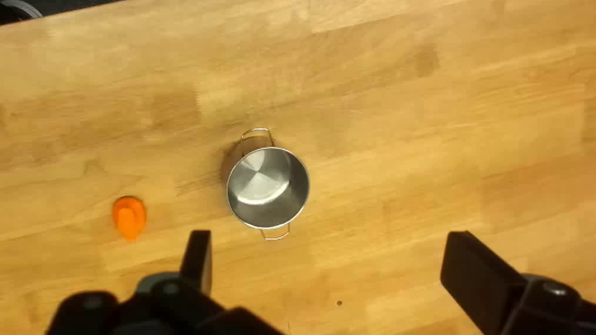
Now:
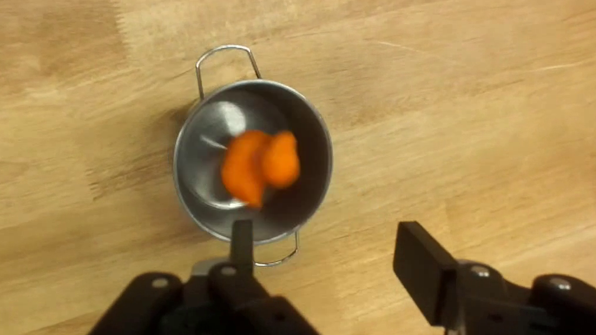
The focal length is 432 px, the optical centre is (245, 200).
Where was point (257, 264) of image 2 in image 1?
[266, 235]
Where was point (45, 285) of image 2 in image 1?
[148, 240]
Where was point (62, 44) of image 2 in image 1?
[164, 111]
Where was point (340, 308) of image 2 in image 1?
[312, 261]
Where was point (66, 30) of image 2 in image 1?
[167, 104]
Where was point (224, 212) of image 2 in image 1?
[250, 206]
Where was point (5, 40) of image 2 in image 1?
[134, 110]
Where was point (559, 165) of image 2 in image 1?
[459, 183]
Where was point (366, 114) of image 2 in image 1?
[338, 152]
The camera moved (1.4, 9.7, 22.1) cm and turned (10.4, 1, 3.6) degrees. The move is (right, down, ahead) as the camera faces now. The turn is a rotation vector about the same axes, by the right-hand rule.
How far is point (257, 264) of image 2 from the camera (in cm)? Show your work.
Match in image 1: (266, 235)
Lens distortion: small
With the camera's turn undone = (266, 235) rotated by (-10.4, -1, -3.6) degrees = (264, 315)
Shift in y = 315 − 264 = 51 px
Pixels from centre = 315 − 200 = 115 px
Depth = (focal length × move down − pixels from centre × move ahead) ÷ shift = (432 × 9.7 − 115 × 22.1) ÷ 51 = (4190.4 − 2541.5) ÷ 51 = 1648.9 ÷ 51 = 32.3 cm
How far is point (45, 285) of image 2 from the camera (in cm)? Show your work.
Match in image 1: (148, 240)
Lens distortion: small
With the camera's turn undone = (148, 240) rotated by (-10.4, -1, -3.6) degrees = (142, 328)
Shift in x = 142 − 45 = 97 px
Pixels from centre = 142 − 245 = -103 px
Depth = (focal length × move right − pixels from centre × move ahead) ÷ shift = (432 × 1.4 − (-103) × 22.1) ÷ 97 = (604.8 − (-2276.3)) ÷ 97 = 2881.1 ÷ 97 = 29.7 cm
